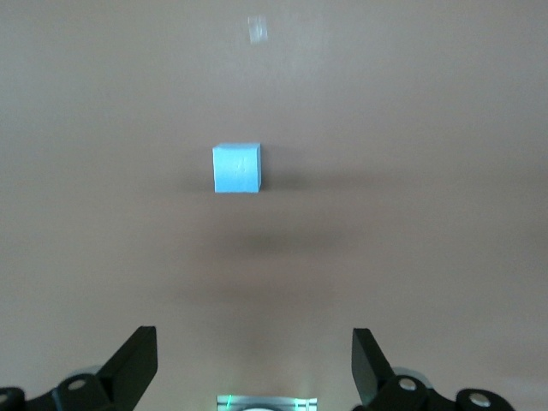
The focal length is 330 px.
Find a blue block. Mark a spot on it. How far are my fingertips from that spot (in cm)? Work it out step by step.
Where the fingertips would meet: pixel (255, 334), depth ≈ 16.4 cm
Blue block: pixel (236, 160), depth ≈ 44.4 cm
Forward = object depth - fingertip depth = 44.4 - 16.4 = 28.0 cm
Right of the fingertips ≈ -4.3 cm
Down from the fingertips ≈ -12.7 cm
Straight-line distance = √(forward² + right² + down²) = √(28.0² + (-4.3)² + (-12.7)²) = 31.0 cm
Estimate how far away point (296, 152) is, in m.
0.49
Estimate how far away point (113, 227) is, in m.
0.54
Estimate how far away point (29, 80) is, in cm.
47.0
